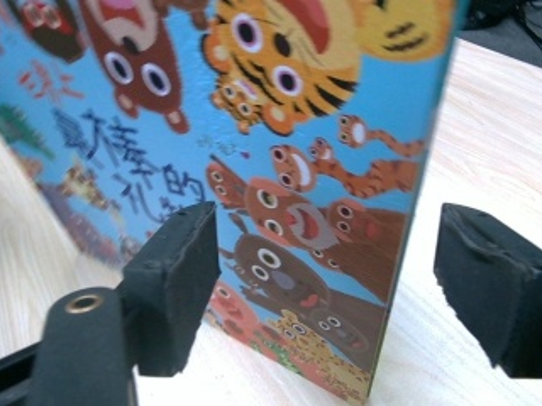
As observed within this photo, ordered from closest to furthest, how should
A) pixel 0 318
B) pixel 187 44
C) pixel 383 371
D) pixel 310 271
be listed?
pixel 187 44 → pixel 310 271 → pixel 383 371 → pixel 0 318

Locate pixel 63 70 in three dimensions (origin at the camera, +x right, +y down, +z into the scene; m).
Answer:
(-0.089, -0.057, 0.164)

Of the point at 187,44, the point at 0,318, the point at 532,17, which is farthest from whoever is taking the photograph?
the point at 532,17

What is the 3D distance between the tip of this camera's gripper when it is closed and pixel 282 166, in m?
0.025

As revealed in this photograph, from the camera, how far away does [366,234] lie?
0.120 meters

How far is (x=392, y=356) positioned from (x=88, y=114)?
8.74 inches

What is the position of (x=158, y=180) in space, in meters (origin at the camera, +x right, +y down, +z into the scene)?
(-0.053, -0.011, 0.177)

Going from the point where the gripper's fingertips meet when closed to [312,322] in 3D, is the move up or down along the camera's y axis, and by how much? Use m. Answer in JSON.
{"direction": "down", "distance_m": 0.053}

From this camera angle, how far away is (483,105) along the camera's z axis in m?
0.359

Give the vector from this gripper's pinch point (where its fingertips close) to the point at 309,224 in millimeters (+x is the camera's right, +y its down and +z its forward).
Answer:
(-3, 1, 22)

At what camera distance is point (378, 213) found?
0.111 metres

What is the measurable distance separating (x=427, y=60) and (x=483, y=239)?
40 millimetres

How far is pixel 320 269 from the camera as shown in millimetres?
148

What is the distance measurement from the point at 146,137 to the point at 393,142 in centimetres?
10.9

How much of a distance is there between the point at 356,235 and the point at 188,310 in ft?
0.213

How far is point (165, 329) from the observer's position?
0.230 feet

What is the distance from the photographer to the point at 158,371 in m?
0.073

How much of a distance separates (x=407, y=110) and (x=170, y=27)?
0.248 feet

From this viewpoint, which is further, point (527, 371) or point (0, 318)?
point (0, 318)

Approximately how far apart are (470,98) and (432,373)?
0.920ft

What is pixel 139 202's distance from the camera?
0.673 feet

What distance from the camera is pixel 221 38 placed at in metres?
0.105

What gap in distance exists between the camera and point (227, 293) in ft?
0.708

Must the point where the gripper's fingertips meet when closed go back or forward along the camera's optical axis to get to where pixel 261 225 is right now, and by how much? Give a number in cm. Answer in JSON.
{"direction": "forward", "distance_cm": 4.1}

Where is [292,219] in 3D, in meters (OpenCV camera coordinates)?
(0.008, 0.006, 0.137)

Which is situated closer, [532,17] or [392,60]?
[392,60]

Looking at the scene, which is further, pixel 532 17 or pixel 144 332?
pixel 532 17
